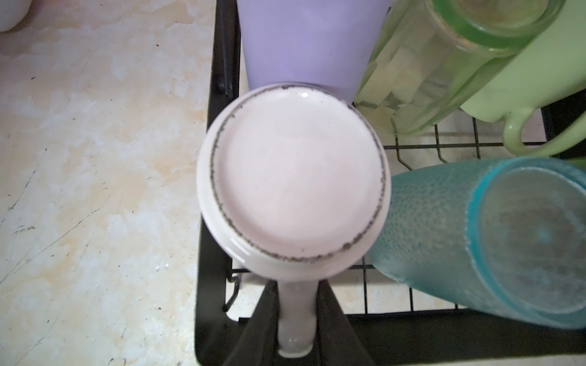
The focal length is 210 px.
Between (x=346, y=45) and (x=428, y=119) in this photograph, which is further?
(x=428, y=119)

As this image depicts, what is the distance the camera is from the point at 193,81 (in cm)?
20.5

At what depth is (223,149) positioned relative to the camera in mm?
82

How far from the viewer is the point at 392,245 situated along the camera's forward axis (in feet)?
0.375

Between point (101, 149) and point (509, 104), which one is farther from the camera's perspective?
point (101, 149)

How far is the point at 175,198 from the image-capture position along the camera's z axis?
0.619ft

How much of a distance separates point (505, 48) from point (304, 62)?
0.321 feet

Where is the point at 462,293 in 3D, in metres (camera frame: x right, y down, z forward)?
(0.067, 0.043, 0.082)

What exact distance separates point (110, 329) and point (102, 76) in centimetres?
21.8

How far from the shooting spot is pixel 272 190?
8.2cm

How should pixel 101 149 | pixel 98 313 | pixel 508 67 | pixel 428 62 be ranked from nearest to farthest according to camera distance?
pixel 428 62 → pixel 508 67 → pixel 98 313 → pixel 101 149

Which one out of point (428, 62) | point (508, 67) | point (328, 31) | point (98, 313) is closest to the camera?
point (328, 31)

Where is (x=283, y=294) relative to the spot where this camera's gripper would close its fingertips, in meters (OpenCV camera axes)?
(-0.005, -0.008, -0.014)

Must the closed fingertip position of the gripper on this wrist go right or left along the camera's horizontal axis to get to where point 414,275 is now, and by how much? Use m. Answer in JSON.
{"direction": "right", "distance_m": 0.061}

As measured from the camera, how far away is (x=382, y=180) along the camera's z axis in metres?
0.089

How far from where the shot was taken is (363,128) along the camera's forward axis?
3.66 inches

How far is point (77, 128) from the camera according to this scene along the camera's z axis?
0.638 feet

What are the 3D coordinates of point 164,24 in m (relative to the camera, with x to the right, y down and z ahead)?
(-0.137, -0.151, 0.214)

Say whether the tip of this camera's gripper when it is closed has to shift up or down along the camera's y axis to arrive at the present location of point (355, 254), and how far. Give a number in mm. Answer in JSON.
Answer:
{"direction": "up", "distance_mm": 22}

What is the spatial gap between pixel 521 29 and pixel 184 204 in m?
0.245

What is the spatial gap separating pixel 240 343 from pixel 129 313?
0.565 ft

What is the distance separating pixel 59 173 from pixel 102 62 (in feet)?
0.354

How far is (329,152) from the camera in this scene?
89 mm

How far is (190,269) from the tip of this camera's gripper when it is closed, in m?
0.128

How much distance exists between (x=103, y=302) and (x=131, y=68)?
20.3cm

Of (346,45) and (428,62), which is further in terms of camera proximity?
(428,62)

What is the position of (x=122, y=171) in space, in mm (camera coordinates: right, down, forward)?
(-161, -7, 190)
